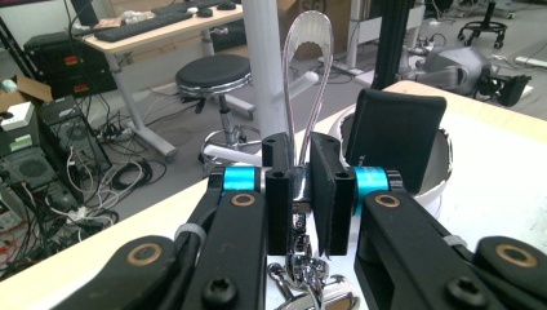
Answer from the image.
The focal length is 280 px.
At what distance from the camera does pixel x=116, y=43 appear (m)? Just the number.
1.135
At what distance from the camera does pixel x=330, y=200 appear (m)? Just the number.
0.082
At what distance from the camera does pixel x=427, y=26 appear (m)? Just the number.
2.965
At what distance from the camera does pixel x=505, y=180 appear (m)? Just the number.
0.365
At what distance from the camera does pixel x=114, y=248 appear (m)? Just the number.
0.338
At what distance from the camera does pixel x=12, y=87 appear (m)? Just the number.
1.778
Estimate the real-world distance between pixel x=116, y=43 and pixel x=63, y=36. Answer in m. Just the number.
1.625
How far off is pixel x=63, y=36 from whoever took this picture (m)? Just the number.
2.255
